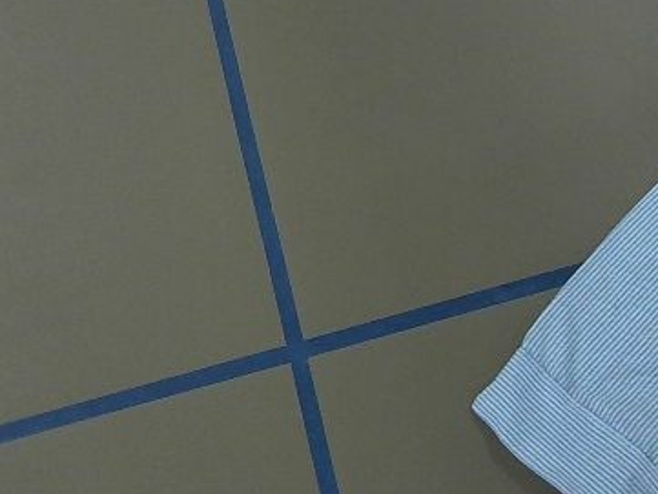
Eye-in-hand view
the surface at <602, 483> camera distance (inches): 17.1
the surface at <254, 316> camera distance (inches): 19.4
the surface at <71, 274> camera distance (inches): 20.1
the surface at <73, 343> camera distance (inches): 19.8
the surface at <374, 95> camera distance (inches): 20.1
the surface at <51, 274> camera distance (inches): 20.2
